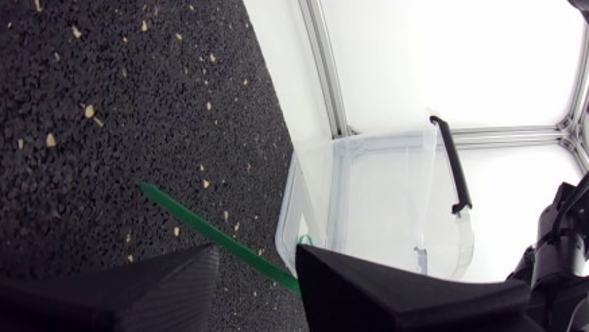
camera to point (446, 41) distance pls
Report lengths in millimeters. roughly 605 mm
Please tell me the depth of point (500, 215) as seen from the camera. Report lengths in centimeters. roughly 60.1 cm
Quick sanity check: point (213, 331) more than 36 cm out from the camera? no
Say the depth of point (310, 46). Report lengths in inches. roughly 24.7 in
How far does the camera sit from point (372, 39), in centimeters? roughly 64.2 cm
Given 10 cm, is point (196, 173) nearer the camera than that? no
